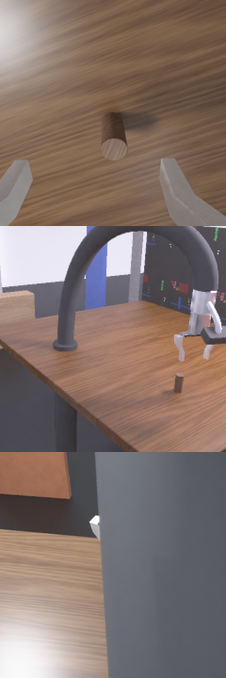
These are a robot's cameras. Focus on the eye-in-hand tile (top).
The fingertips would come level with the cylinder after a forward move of 6.4 centimeters.
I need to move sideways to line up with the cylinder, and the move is 1.1 centimeters to the right.
